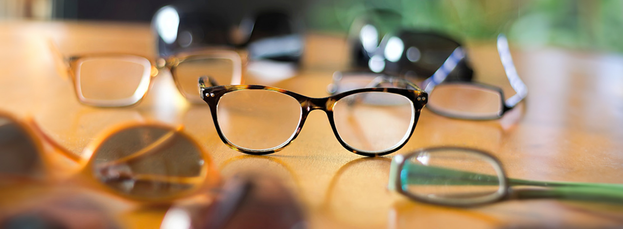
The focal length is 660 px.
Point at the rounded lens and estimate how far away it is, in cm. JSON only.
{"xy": [149, 162], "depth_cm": 32.3}
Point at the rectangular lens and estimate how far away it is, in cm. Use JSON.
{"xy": [453, 177], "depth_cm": 33.7}
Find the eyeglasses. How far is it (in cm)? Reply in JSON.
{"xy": [291, 111], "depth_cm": 42.3}
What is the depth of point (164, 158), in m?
0.323
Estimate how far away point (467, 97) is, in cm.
54.0
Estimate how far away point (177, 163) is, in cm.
31.8
